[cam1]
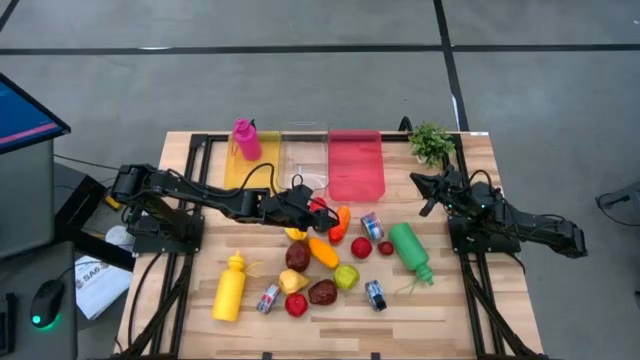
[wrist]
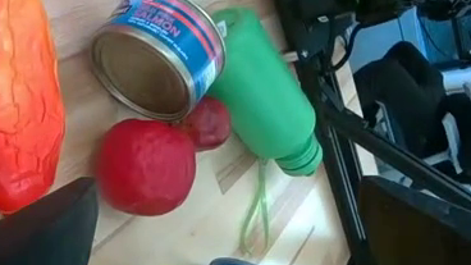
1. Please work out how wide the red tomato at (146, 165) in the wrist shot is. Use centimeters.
6.4 cm
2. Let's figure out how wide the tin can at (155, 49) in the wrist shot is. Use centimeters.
7.6 cm
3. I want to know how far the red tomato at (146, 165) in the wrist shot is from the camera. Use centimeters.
25.2 cm
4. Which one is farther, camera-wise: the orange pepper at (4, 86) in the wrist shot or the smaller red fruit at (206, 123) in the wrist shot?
the smaller red fruit
